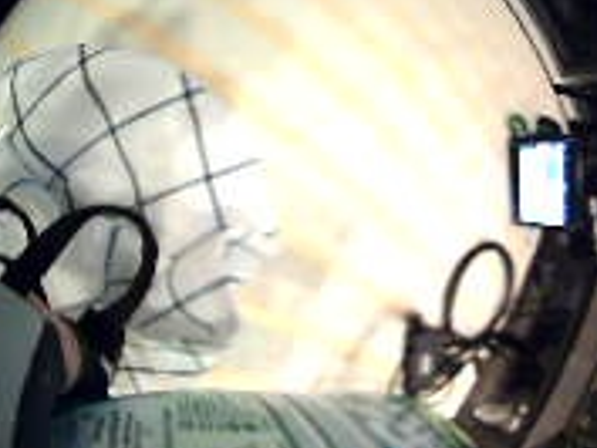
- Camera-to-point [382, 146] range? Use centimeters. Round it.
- That's 23cm.
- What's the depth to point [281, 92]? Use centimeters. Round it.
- 20cm or so.
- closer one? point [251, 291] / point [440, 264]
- Closer: point [251, 291]
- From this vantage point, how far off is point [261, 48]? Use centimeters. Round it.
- Estimated at 20cm.
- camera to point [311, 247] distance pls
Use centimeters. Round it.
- Its depth is about 22cm.
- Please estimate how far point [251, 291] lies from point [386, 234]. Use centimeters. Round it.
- ~13cm
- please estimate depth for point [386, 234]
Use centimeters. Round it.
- Maybe 24cm.
